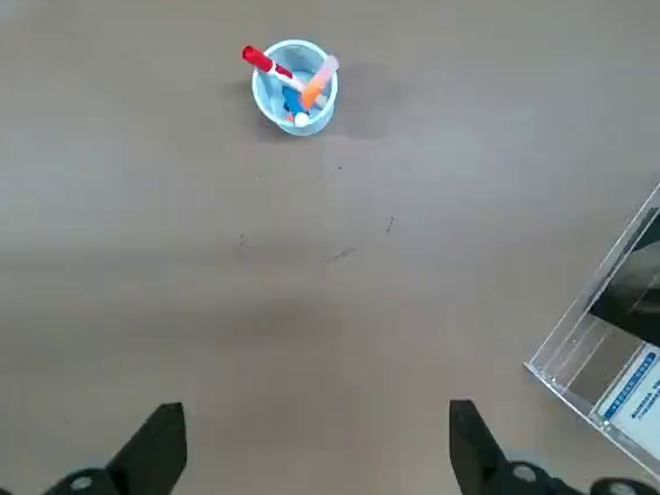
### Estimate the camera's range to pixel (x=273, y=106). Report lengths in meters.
It's roughly 0.512 m from the lens.

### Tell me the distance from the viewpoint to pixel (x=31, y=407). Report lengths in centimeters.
Approximately 63.5 cm.

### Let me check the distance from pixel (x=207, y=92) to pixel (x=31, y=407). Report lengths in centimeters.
I get 49.7 cm.

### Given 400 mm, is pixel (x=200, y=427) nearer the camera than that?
no

